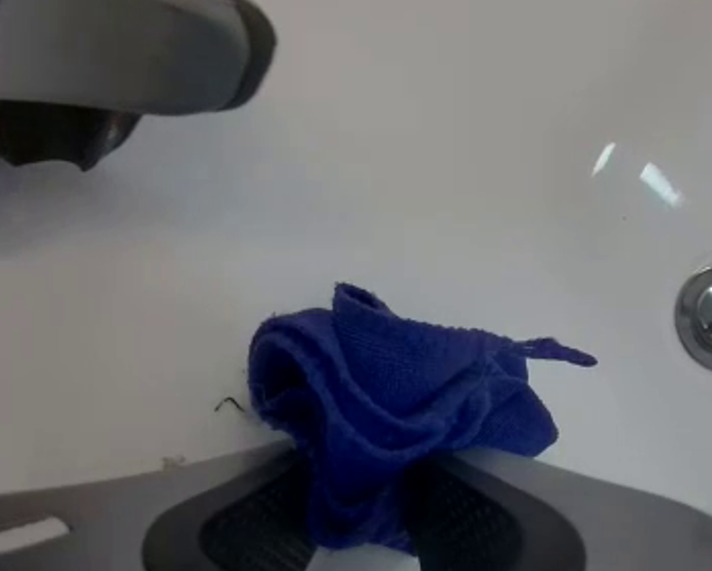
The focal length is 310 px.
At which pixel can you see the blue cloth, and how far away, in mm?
(402, 414), 81 mm

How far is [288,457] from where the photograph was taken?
0.081 meters

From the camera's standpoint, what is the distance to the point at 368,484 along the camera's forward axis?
0.262 ft

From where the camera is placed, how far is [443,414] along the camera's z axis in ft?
0.260

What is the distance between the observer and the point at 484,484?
63mm

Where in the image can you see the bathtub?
(535,37)

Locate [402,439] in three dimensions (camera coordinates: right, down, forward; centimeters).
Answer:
(1.2, 4.1, 7.7)

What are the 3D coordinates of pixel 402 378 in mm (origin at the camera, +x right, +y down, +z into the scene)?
(13, 26, 84)

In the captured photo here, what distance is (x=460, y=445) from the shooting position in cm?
8.3

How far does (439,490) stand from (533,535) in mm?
34

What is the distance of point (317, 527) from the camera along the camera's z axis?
83 mm

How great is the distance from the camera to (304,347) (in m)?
0.086

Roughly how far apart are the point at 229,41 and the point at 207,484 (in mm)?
98

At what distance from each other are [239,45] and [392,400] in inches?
3.59

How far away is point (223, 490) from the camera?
0.064 m

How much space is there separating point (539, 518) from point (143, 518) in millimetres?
82
